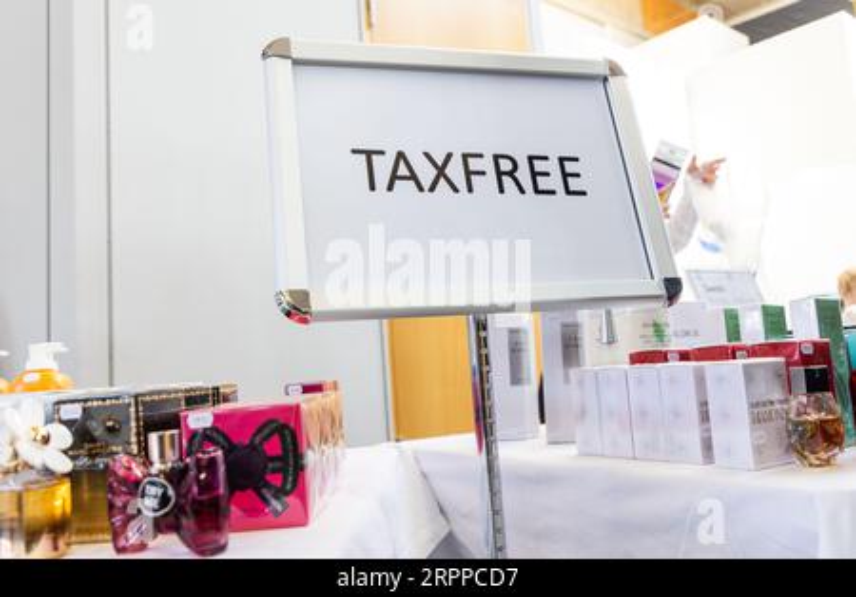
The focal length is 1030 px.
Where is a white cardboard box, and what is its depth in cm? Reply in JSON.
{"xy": [560, 373], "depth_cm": 141.7}
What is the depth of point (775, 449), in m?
1.140
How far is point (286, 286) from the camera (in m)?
0.982
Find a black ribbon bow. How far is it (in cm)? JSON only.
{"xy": [257, 462], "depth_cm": 98.8}
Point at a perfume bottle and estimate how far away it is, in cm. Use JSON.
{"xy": [204, 504], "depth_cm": 92.4}
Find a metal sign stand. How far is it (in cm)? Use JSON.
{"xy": [487, 436], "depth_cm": 108.7}
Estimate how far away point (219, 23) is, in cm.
193.3
